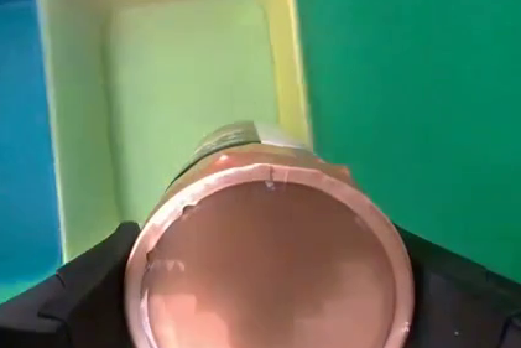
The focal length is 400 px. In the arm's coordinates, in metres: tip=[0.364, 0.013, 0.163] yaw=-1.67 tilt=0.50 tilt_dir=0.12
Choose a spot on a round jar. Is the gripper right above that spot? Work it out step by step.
Round jar: at (270, 280)
Where the gripper would land: (254, 242)
Gap right in the image ≈ 0.005 m
Gap up in the image ≈ -0.008 m
Image right, in the arm's axes = (cos(yaw), sin(yaw)) = (cos(-1.67), sin(-1.67)) = (-0.099, -0.995)
Image up, in the arm's axes = (-sin(yaw), cos(yaw)) = (0.995, -0.099)
Move = gap right * image right + gap up * image up = 0.005 * (-0.099, -0.995) + (-0.008) * (0.995, -0.099) = (-0.008, -0.004) m
New position = tip + move = (0.364, 0.013) + (-0.008, -0.004) = (0.356, 0.009) m
Length of the move = sqrt((-0.008)^2 + (-0.004)^2) = 0.009 m
Lined up (within 0.02 m)? 0.009 < 0.02, so yes
